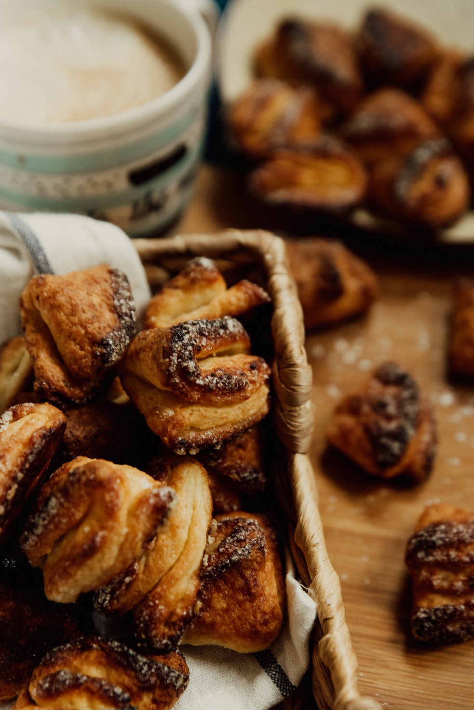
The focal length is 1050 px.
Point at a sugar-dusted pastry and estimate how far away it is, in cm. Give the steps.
Location: (167, 560)
Edge pixels: (141, 641), (196, 461)
Apparent size = √((196 - 141)² + (641 - 461)²) = 188 px
Physical size ≈ 5.0 cm
Depth = focal length · physical size / apparent size = 1050 · 5.0 / 188 = 27.9 cm
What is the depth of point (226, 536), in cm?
29.9
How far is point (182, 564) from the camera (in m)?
0.279
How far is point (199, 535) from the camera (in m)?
0.285
